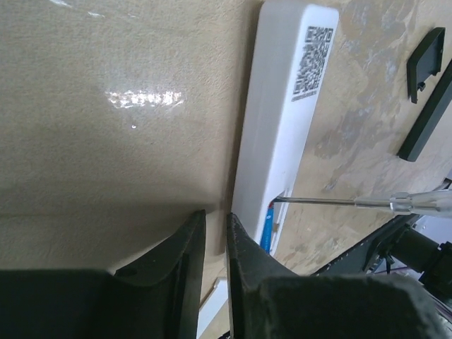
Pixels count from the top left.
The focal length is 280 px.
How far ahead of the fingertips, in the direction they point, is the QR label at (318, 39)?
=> 0.032 m
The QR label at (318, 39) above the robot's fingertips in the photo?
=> yes
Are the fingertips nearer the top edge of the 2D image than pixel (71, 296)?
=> yes
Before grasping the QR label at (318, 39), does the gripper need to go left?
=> no
